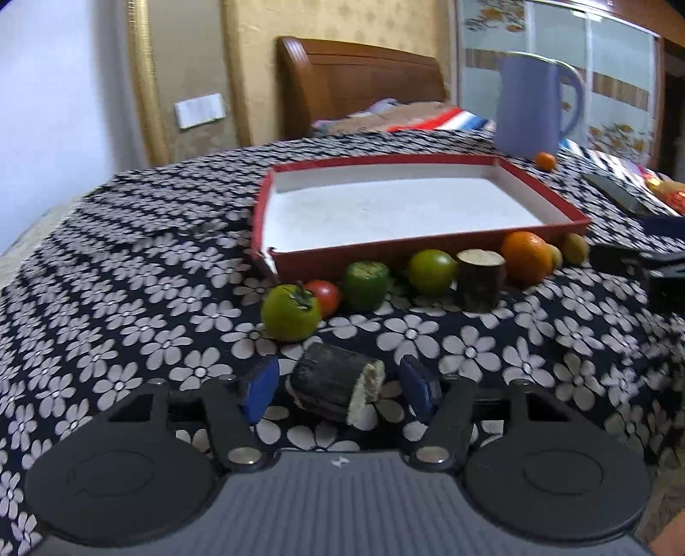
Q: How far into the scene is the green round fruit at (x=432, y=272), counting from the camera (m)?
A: 0.210 m.
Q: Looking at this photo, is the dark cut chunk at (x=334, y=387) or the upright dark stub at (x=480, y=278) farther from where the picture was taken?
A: The upright dark stub.
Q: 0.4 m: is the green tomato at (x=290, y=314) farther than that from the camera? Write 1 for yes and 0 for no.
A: 0
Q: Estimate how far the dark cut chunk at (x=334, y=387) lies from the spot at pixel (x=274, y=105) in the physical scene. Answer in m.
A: 1.309 m.
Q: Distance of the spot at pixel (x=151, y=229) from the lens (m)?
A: 0.349 m.
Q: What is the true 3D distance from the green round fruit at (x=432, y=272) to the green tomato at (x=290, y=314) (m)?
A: 0.099 m.
